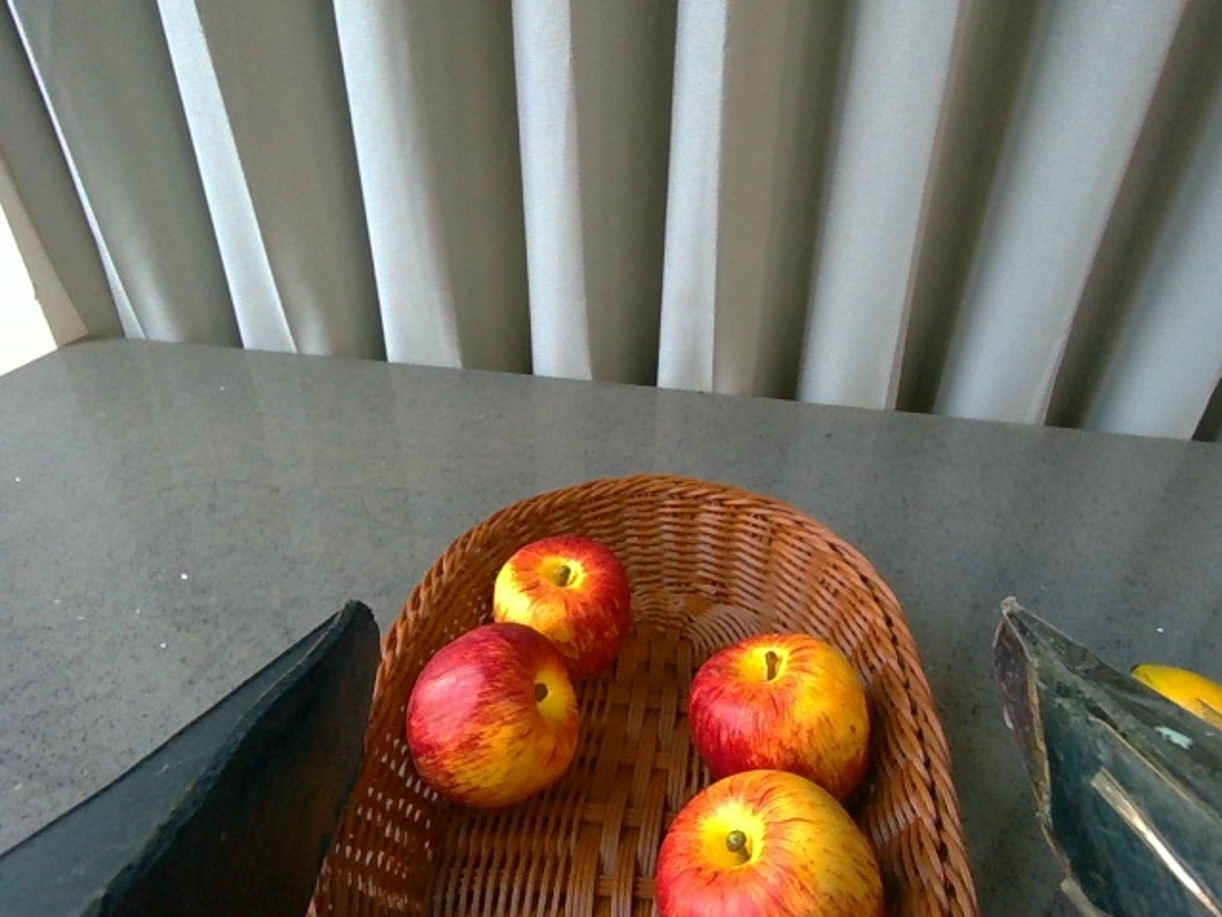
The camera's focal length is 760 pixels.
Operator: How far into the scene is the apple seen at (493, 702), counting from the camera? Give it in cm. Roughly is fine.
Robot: 29
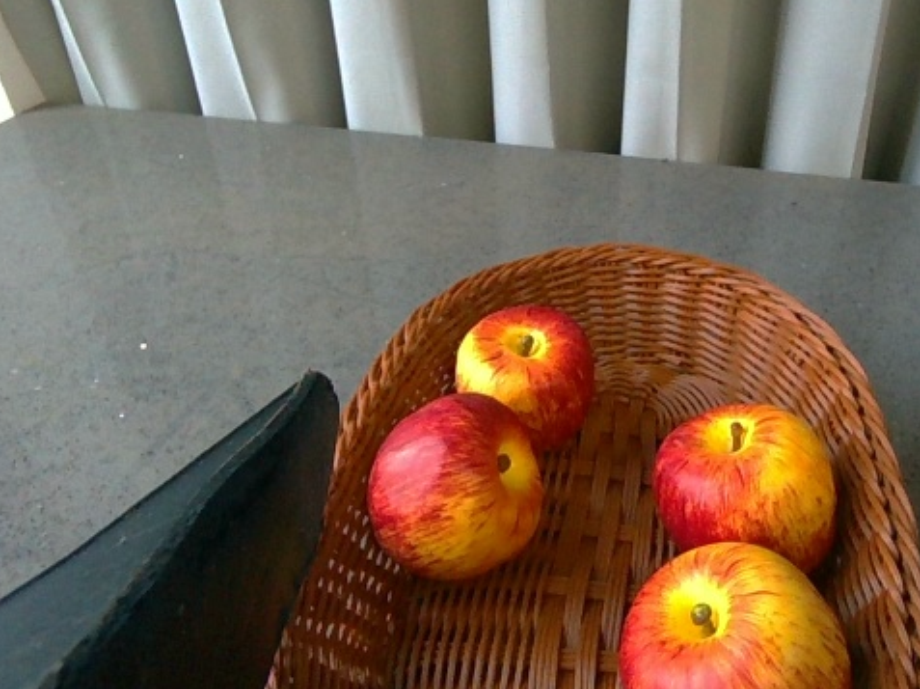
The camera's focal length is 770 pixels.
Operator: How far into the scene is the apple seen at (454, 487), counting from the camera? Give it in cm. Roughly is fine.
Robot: 29
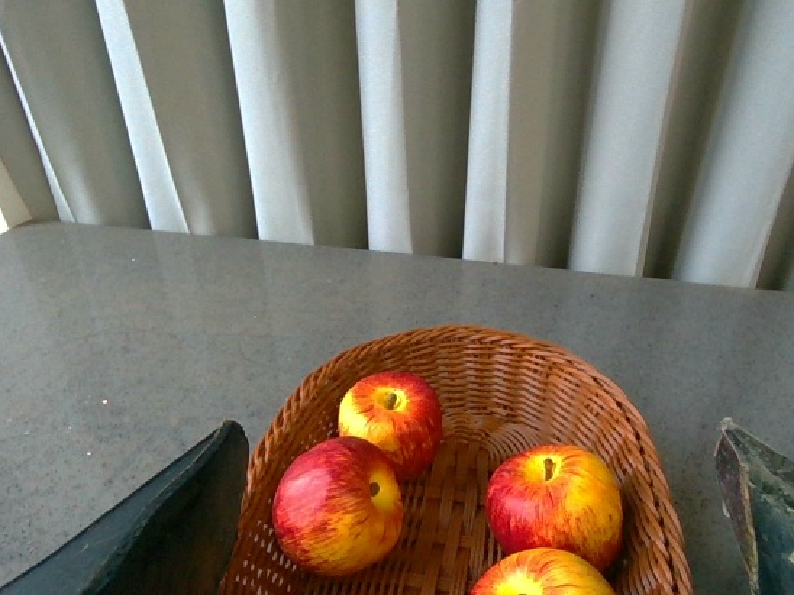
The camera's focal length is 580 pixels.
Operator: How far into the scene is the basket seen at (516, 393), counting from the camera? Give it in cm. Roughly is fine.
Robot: 44
